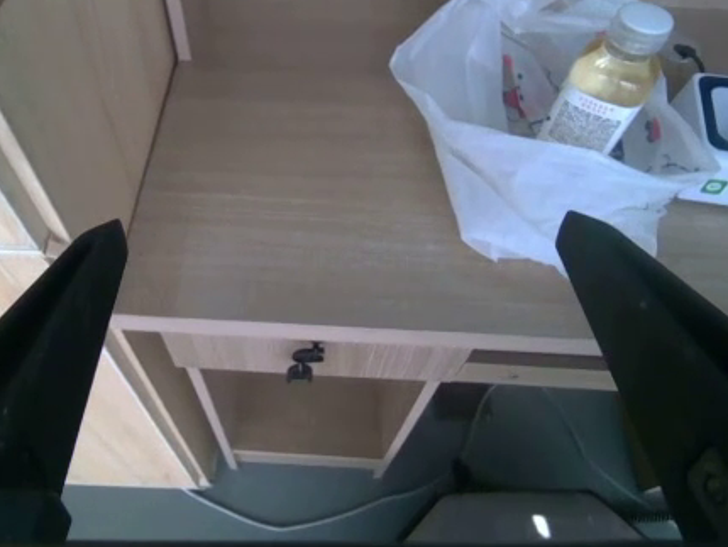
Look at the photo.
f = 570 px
Operator: In the camera's frame, with x right, y down, z forward, what is the (x, y, z) position of the yellow liquid in cm?
Robot: (24.1, -13.4, 40.8)
